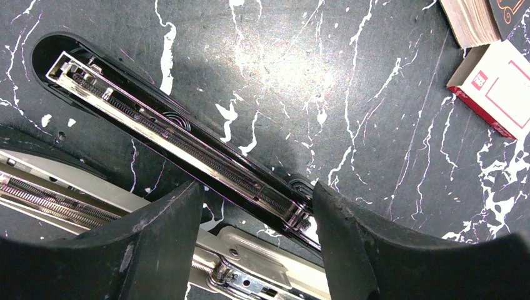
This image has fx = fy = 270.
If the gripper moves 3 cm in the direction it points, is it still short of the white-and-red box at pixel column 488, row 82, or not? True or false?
true
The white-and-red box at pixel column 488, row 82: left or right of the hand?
right
